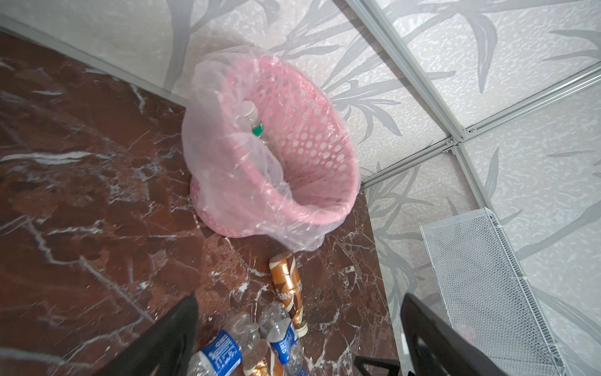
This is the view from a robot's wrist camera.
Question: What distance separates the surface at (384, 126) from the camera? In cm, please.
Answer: 67.3 cm.

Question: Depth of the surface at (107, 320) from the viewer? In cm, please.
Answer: 29.7 cm.

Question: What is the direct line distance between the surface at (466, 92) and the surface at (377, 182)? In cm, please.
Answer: 44.2 cm.

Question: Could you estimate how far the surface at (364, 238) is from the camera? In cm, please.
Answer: 79.1 cm.

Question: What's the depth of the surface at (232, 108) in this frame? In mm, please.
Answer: 244 mm.

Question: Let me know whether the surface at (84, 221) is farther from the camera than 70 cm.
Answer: No.

